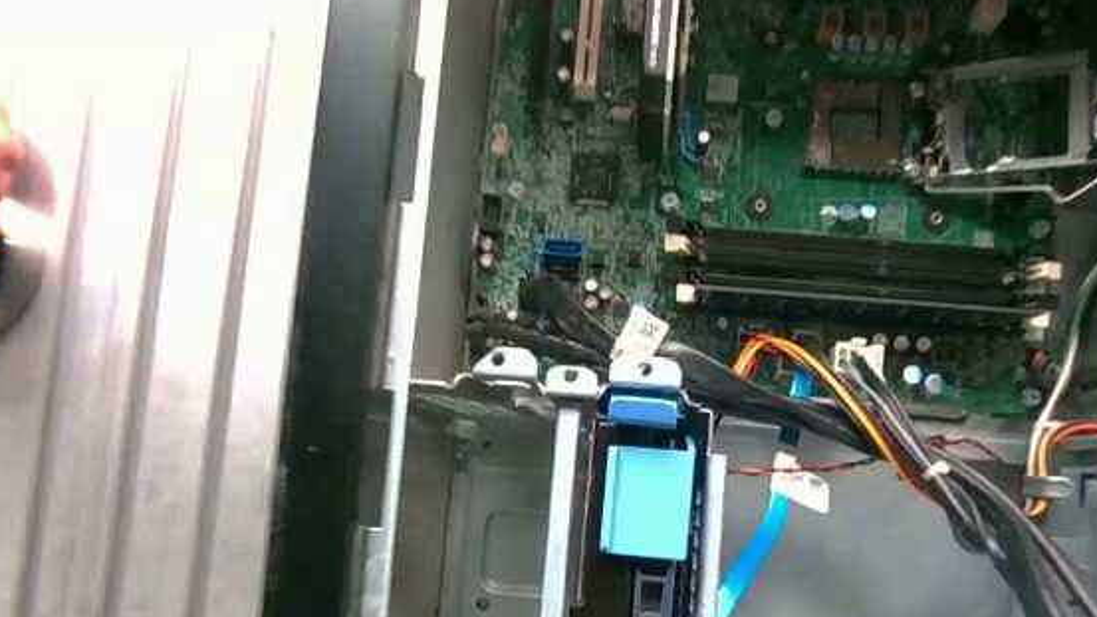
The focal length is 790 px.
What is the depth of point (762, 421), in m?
0.279
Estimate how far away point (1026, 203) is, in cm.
32.9
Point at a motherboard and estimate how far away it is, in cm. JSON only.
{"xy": [752, 135], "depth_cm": 33.8}
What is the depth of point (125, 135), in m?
0.370
